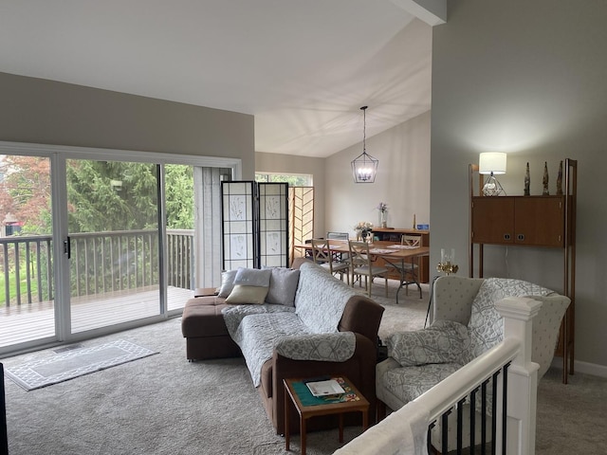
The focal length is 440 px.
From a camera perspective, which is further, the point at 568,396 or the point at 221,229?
the point at 221,229

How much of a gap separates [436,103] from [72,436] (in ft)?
13.5

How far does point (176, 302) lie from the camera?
5527 mm

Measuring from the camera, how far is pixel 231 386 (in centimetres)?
345

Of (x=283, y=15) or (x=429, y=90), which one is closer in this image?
(x=283, y=15)

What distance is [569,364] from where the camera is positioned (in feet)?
12.3

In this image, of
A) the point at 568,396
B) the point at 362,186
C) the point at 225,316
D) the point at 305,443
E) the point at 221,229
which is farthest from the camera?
the point at 362,186

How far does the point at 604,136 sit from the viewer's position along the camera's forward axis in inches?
139

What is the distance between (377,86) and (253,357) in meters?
4.21

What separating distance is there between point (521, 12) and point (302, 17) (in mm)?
1897

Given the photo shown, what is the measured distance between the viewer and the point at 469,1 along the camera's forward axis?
4.13m

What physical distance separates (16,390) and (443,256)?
387 cm

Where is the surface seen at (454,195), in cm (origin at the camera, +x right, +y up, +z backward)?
(149, 31, -439)

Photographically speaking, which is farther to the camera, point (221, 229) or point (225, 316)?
point (221, 229)

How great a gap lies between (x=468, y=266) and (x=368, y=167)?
3.75 meters

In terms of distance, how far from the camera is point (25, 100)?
4.00m

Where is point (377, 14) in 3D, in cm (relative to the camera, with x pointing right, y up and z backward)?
(69, 200, -417)

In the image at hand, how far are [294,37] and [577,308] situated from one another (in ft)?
11.4

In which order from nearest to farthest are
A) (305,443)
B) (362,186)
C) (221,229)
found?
(305,443), (221,229), (362,186)

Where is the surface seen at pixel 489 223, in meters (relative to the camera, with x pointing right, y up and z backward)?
(1.64, 0.04, -3.91)

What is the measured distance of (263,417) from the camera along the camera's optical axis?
9.74 ft

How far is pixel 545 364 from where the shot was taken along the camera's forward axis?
290cm

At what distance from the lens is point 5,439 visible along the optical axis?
2.40m
